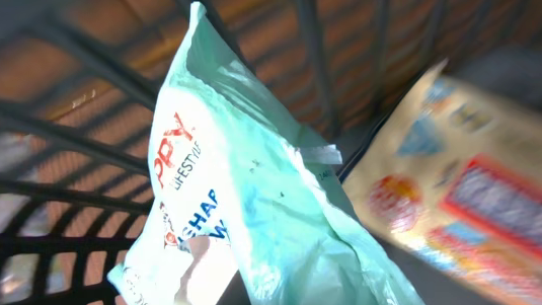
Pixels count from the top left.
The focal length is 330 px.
From the viewpoint of this shot, is the point at (x=94, y=175) under 300 mm away? Return JSON.
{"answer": true}
From the camera's point of view, which is nearer: the point at (x=421, y=289) or the point at (x=1, y=2)? Return JSON.
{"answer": "point at (x=1, y=2)"}
At what distance from the camera does the point at (x=130, y=291) appear in mm? Return JSON.
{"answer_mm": 106}
Which sits further from the lens, the point at (x=541, y=10) or the point at (x=9, y=246)? Return JSON.
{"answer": "point at (x=541, y=10)"}
